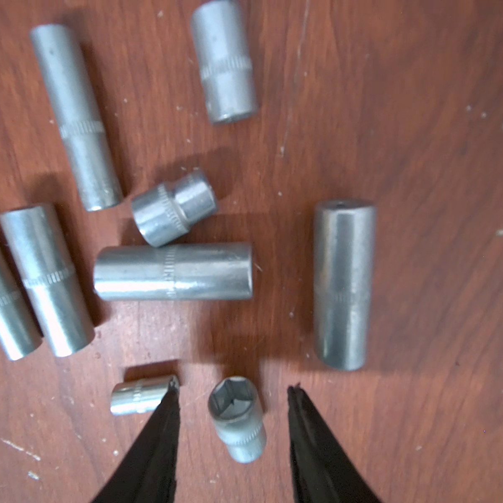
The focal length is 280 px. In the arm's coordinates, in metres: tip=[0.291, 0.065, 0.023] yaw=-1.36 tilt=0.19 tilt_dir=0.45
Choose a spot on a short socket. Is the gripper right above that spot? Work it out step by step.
Short socket: at (237, 424)
Where the gripper would land: (241, 409)
Error right in the image: about -0.002 m
Error up in the image: about -0.003 m
Image right, in the arm's axes = (cos(yaw), sin(yaw)) = (cos(-1.36), sin(-1.36)) = (0.209, -0.978)
Image up, in the arm's axes = (-sin(yaw), cos(yaw)) = (0.978, 0.209)
Move = error right * image right + error up * image up = -0.002 * (0.209, -0.978) + (-0.003) * (0.978, 0.209) = (-0.003, 0.001) m
Target = tip + move = (0.291, 0.065) + (-0.003, 0.001) = (0.288, 0.066) m
Distance to move = sqrt((-0.003)^2 + 0.001^2) = 0.003 m
Lined up (within 0.02 m)? 0.003 < 0.02, so yes
